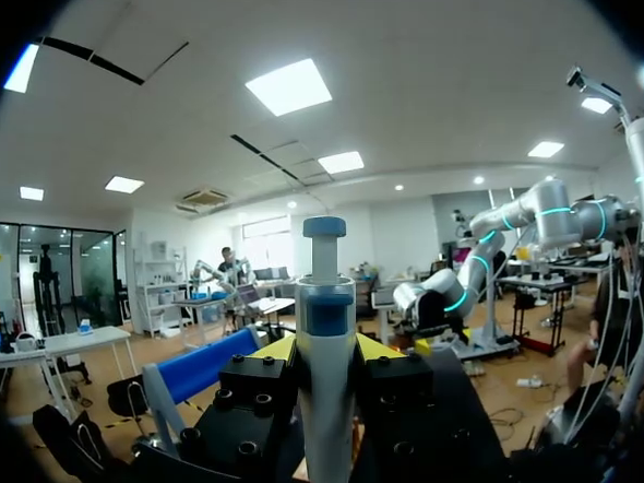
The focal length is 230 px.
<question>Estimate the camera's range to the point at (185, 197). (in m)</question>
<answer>3.80 m</answer>
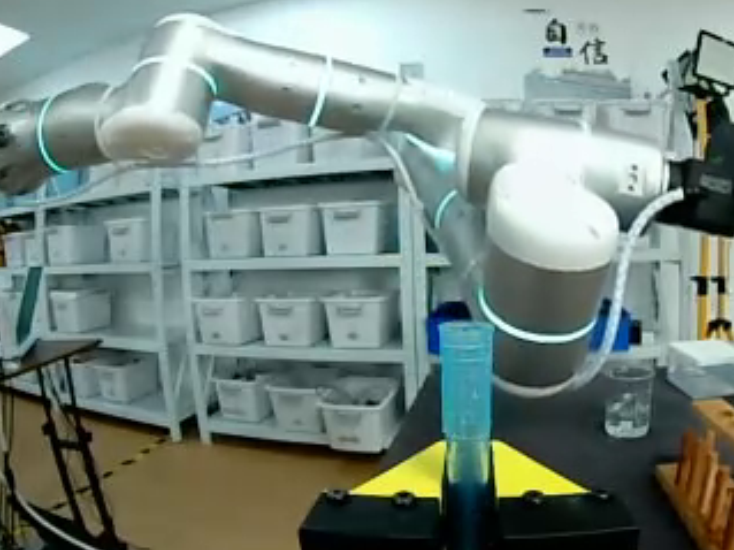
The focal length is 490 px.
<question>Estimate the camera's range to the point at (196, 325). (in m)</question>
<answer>2.44 m</answer>
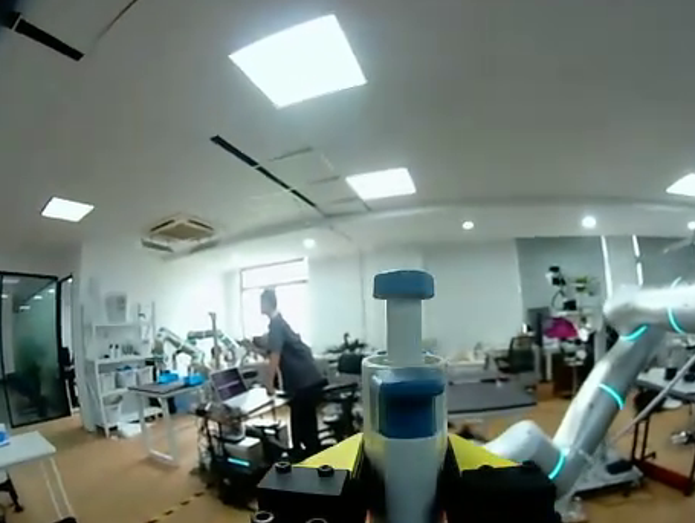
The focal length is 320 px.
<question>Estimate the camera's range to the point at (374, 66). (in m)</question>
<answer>1.64 m</answer>
